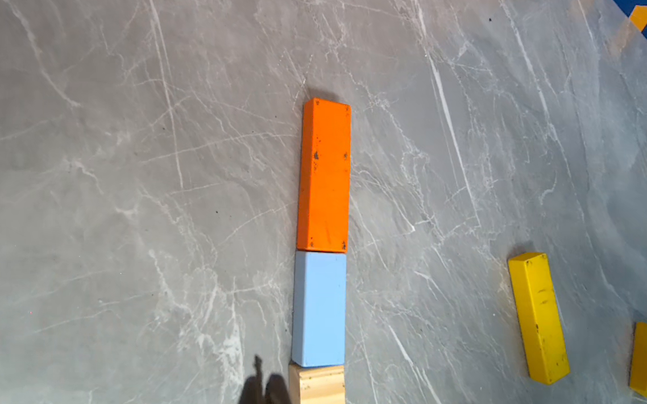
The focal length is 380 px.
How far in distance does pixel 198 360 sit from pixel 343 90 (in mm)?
185

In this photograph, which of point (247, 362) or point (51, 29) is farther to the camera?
point (247, 362)

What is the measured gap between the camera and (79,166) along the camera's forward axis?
0.18 m

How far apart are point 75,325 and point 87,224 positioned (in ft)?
0.15

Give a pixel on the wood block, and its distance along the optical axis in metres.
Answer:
(317,398), 0.224 metres

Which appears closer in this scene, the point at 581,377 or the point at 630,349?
the point at 581,377

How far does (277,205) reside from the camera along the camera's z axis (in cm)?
23.4

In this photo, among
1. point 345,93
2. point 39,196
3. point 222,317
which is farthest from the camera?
point 345,93

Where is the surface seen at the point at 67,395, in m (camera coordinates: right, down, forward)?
(-0.121, 0.085, 0.169)

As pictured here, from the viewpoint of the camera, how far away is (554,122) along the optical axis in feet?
1.30

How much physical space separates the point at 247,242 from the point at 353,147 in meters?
0.10

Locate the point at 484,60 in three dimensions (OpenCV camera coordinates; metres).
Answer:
(0.136, -0.116, 0.350)

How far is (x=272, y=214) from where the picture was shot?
23.2cm

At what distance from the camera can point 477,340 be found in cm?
31.6

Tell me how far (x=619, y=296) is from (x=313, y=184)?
36.1 centimetres

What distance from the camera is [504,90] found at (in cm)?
36.1

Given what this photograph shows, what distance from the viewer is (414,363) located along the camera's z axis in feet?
0.93

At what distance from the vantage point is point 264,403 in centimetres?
8.6
